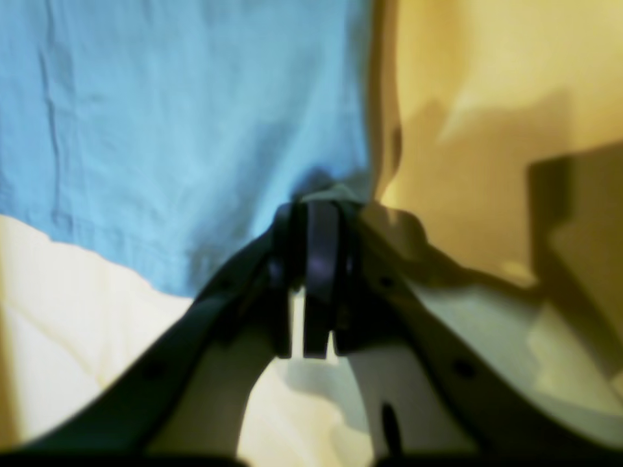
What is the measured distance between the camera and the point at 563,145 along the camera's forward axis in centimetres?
9.0

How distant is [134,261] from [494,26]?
18.1 cm

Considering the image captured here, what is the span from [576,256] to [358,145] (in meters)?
0.068

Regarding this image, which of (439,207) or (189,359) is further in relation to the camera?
(439,207)

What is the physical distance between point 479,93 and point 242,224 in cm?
9.8

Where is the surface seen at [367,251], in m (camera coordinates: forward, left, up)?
(0.091, -0.014, -0.005)

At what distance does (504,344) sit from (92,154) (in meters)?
0.210

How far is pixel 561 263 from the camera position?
3.72 inches

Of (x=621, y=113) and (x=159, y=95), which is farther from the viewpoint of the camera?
(x=159, y=95)

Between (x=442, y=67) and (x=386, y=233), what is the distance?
0.053 metres

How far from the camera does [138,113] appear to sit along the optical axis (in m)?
0.165

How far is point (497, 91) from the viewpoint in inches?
3.73

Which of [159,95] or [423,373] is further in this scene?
[159,95]

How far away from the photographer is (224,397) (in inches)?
2.90

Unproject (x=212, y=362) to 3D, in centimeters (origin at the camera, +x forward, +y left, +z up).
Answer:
(6.6, 1.9, -2.4)

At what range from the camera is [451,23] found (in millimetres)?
98

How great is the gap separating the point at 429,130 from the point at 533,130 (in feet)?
0.087

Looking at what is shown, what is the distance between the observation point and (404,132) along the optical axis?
110mm

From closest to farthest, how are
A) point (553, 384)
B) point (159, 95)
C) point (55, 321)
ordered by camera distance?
point (553, 384)
point (159, 95)
point (55, 321)

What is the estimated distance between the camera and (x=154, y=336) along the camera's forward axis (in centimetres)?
18.1

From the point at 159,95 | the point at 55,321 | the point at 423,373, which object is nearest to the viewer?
the point at 423,373

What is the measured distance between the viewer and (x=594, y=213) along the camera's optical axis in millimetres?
89

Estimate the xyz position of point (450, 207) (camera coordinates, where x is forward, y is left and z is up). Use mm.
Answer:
(107, -42, 8)
